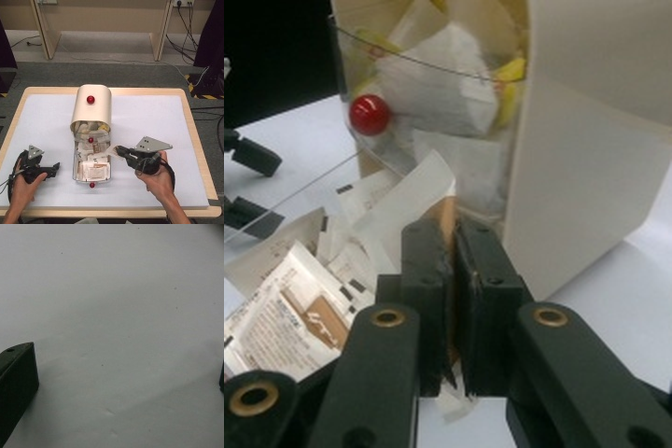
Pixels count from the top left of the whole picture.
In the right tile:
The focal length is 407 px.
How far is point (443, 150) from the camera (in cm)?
15.8
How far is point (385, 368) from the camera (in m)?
0.059
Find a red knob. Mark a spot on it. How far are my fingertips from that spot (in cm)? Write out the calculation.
Where the fingertips would meet: pixel (438, 255), depth ≈ 11.2 cm
Red knob: pixel (370, 114), depth ≈ 16.5 cm
Ahead = object depth − fingertip depth = 16.5 − 11.2 = 5.3 cm
Right of the fingertips ≈ -2.3 cm
Down from the fingertips ≈ -5.3 cm
Total distance = √(ahead² + right² + down²) = √(5.3² + (-2.3)² + (-5.3)²) = 7.8 cm
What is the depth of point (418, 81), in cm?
15.1
